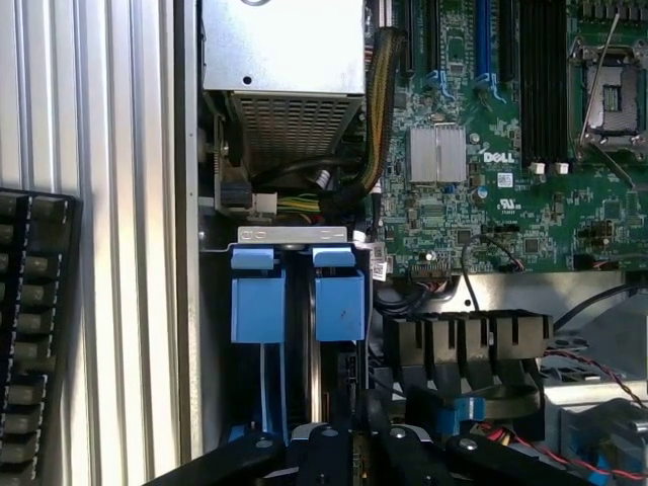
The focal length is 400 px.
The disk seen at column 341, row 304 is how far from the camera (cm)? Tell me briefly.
Roughly 16.2 cm from the viewpoint.
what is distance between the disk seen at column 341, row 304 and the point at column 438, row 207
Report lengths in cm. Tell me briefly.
It comes to 17.5 cm.
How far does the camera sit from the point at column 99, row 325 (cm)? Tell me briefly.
Roughly 30.1 cm.
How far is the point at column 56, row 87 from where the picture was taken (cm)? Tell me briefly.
Looks like 29.5 cm.
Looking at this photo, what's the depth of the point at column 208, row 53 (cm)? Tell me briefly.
14.6 cm, roughly.
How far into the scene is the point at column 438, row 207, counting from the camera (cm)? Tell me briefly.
Maybe 30.6 cm.
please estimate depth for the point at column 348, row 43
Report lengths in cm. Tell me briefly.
It's 15.3 cm away.
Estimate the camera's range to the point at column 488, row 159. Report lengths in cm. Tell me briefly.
Estimated at 31.1 cm.
